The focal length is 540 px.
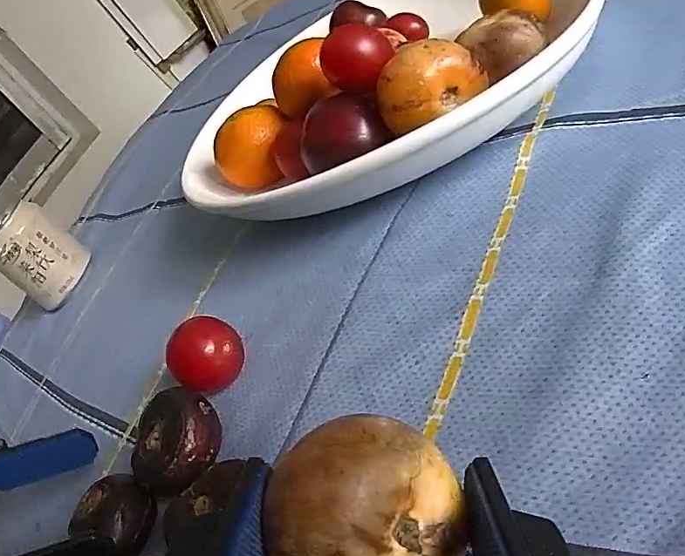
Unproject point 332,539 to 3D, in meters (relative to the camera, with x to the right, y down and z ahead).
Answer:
(-0.002, 0.049, 0.093)

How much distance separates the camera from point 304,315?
0.706 ft

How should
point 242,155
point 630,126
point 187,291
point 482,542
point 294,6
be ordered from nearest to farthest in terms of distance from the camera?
1. point 482,542
2. point 630,126
3. point 242,155
4. point 187,291
5. point 294,6

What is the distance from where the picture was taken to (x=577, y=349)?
0.137 metres

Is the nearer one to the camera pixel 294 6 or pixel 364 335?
pixel 364 335

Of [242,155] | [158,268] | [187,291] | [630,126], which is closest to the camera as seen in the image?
[630,126]

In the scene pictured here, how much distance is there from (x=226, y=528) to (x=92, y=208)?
52.5 cm

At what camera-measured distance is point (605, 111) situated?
0.192m

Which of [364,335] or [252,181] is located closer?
[364,335]

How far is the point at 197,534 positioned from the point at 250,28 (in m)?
0.750

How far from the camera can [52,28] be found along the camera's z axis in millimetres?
1257

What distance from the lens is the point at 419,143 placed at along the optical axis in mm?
181

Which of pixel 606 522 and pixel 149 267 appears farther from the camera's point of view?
pixel 149 267

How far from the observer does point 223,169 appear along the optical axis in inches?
10.89

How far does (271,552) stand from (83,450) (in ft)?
0.500

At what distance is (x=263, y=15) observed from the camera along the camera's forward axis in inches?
28.16

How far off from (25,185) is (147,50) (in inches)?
21.45

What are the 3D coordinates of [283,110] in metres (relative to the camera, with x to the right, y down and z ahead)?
(-0.031, -0.087, 0.267)

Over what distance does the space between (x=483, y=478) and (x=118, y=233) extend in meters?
0.414

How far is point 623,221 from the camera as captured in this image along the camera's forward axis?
0.508ft

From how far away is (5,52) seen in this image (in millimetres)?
1198

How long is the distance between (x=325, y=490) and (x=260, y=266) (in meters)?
0.173

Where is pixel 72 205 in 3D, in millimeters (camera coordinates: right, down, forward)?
(-741, -215, 1343)
